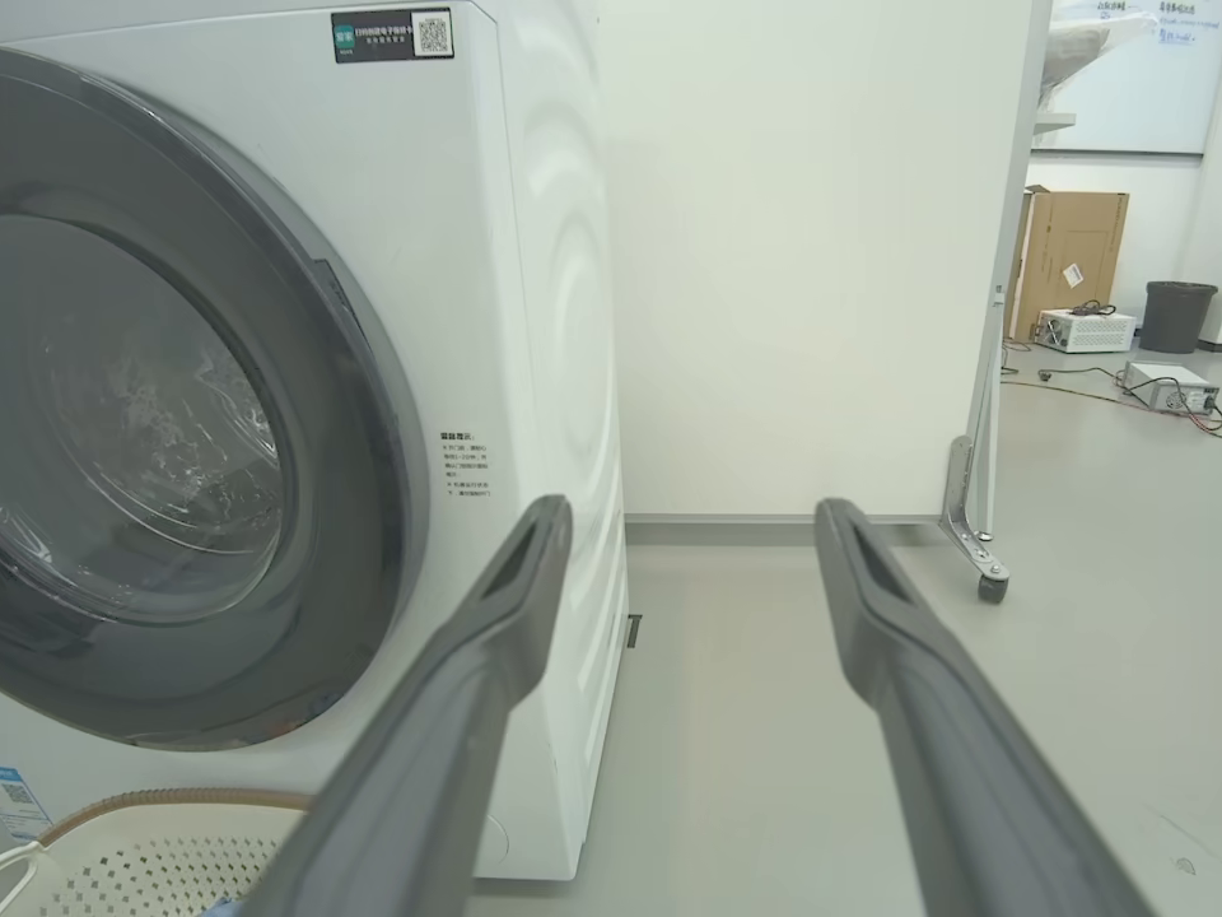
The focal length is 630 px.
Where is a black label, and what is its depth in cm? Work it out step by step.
Location: (378, 33)
Edges: (332, 38), (453, 32)
Apparent size = √((453 − 332)² + (38 − 32)²) = 121 px
Actual size ≈ 5.8 cm
Distance from the camera = focal length × actual size / apparent size = 630 × 5.8 / 121 = 30.2 cm
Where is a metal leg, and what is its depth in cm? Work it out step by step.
Location: (955, 524)
Edges: (949, 456), (988, 600)
Apparent size = √((988 − 949)² + (600 − 456)²) = 149 px
Actual size ≈ 24.7 cm
Distance from the camera = focal length × actual size / apparent size = 630 × 24.7 / 149 = 104.4 cm
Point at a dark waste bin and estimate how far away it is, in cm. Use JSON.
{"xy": [1175, 301], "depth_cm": 239.4}
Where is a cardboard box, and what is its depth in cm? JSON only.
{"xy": [1068, 240], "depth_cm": 257.9}
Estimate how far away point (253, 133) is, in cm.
31.6
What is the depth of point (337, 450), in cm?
35.5
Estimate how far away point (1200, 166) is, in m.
2.456
